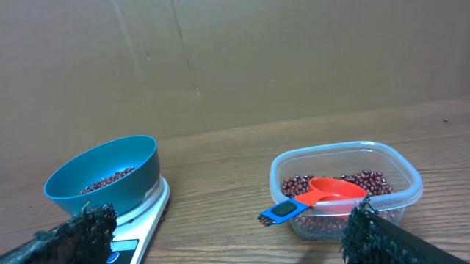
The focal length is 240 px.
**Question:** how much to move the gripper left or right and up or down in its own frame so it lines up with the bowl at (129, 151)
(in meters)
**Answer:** 0.196 m to the left, then 0.148 m down

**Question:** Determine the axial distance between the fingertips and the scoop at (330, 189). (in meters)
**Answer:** 0.157 m

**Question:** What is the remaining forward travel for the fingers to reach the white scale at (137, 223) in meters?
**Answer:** 0.187 m

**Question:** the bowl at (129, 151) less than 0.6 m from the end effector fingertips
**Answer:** yes

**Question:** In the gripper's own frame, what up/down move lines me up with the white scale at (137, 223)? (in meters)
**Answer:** 0.196 m down

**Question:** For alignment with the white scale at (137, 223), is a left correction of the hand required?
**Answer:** yes

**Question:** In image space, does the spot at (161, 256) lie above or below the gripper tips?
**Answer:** below

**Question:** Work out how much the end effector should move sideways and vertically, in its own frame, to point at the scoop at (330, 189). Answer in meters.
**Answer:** 0.115 m to the right, then 0.109 m down

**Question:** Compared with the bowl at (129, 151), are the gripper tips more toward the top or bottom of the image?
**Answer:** bottom

